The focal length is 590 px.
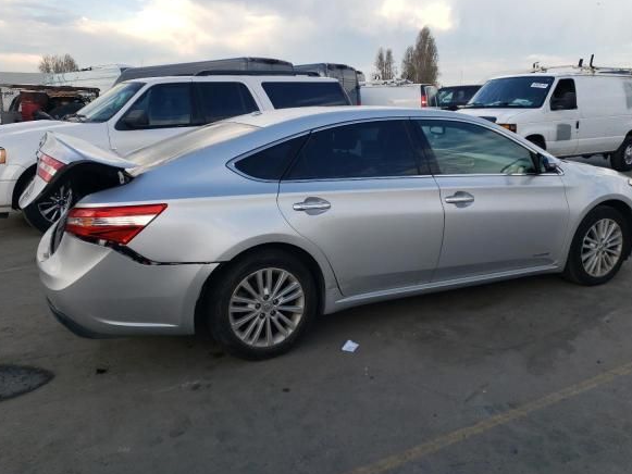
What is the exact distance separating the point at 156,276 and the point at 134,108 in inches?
189

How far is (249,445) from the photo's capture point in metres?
2.96

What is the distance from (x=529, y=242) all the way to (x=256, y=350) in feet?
7.74

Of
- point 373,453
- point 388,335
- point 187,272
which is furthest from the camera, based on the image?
point 388,335

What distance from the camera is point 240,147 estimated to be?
3805 mm

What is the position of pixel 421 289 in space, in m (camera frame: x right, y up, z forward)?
(0.78, -0.39, 4.33)

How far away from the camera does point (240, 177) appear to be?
12.1ft

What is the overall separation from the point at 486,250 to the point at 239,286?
197 cm

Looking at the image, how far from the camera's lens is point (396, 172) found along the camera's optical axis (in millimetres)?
4173

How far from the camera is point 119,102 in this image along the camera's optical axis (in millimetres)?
7695

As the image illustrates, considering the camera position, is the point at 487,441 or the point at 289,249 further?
the point at 289,249

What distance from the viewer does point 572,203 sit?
15.8 ft

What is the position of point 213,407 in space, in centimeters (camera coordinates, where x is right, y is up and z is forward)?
(-58, -97, 332)

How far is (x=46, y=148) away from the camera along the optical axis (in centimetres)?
381

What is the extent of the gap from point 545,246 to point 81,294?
3.52 metres

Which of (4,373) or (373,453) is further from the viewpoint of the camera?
(4,373)

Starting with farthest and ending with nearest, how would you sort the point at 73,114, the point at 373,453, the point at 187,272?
the point at 73,114 → the point at 187,272 → the point at 373,453

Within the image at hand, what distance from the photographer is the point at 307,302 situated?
12.8ft

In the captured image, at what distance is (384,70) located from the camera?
73.2 m

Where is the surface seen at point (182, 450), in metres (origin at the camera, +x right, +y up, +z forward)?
(-0.67, -1.07, 2.93)

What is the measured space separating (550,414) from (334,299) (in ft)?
4.99

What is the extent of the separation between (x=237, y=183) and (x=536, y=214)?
245 centimetres
